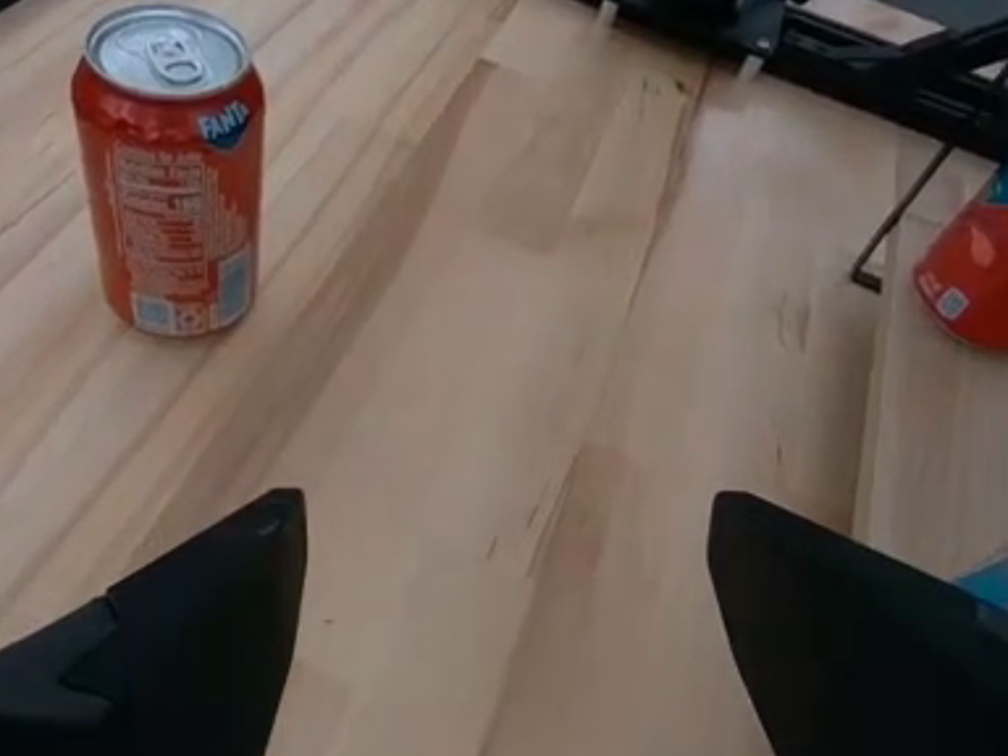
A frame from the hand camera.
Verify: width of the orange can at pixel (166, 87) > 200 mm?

no

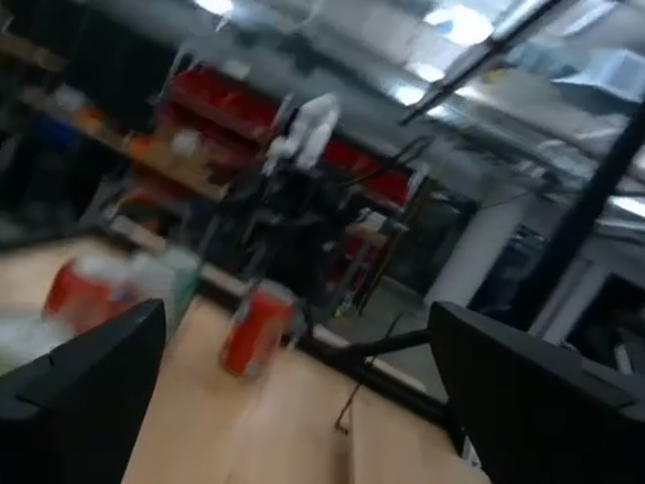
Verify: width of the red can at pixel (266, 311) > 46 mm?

yes

